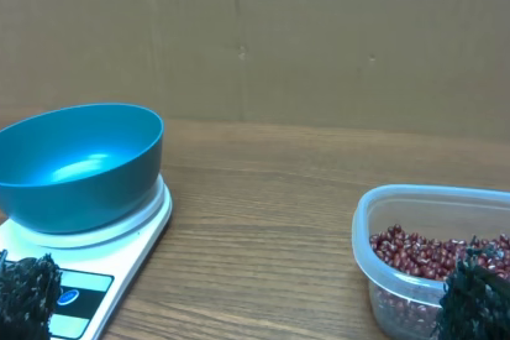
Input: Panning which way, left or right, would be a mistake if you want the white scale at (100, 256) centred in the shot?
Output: right
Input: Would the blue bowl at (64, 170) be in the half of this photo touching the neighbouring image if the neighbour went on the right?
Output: no
